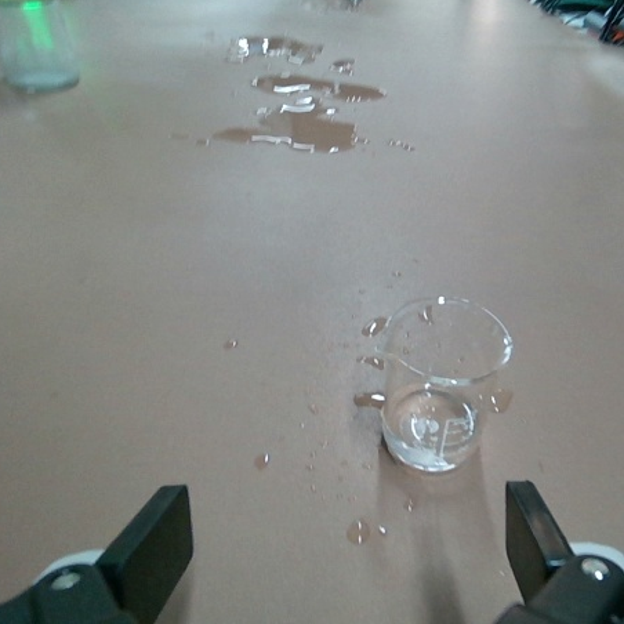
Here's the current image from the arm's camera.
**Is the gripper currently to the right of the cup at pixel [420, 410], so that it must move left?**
No

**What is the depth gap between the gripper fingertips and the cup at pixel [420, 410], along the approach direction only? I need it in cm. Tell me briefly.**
Roughly 7.9 cm.

